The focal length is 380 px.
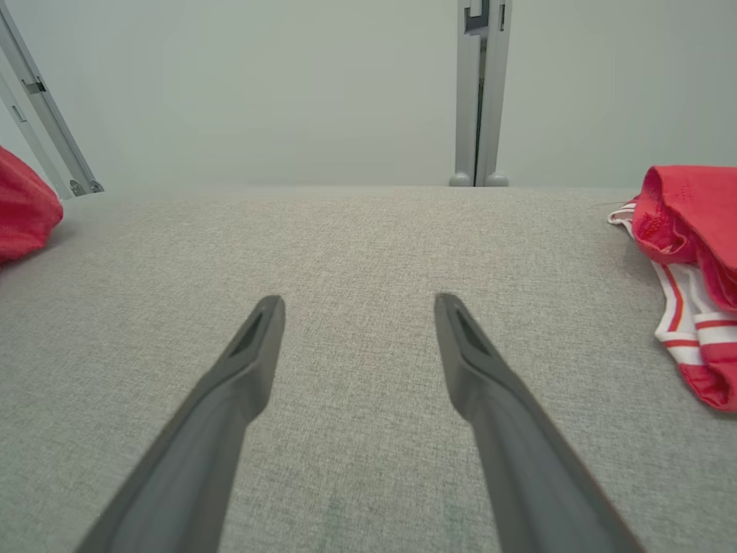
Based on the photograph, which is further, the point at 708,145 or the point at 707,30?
the point at 708,145

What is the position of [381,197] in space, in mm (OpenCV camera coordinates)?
(13, -82, 395)

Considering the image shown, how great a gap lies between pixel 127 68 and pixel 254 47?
318 millimetres

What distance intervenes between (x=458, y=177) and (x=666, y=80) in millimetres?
335

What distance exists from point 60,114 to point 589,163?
119.3cm

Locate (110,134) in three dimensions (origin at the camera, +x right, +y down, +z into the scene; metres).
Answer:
(-0.638, -0.351, 0.887)

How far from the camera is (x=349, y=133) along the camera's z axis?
0.746 metres

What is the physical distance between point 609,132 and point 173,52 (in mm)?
818

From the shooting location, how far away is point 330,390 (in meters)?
0.197

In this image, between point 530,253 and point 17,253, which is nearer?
point 530,253

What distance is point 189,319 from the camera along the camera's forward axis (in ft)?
0.829

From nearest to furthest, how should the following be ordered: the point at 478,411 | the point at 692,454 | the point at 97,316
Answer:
the point at 478,411, the point at 692,454, the point at 97,316

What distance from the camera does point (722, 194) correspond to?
0.782 feet

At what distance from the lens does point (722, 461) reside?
0.155 meters

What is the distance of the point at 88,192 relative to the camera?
0.972 meters

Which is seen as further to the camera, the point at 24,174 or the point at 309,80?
the point at 309,80

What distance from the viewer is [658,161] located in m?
0.636

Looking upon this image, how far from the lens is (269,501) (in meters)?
0.159

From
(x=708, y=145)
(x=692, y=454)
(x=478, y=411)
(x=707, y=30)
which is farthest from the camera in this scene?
(x=708, y=145)

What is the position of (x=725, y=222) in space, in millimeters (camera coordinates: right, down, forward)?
(203, -31, 220)

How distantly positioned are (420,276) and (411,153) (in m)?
0.538

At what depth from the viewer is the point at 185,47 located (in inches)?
28.29

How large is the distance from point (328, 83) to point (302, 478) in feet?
2.294
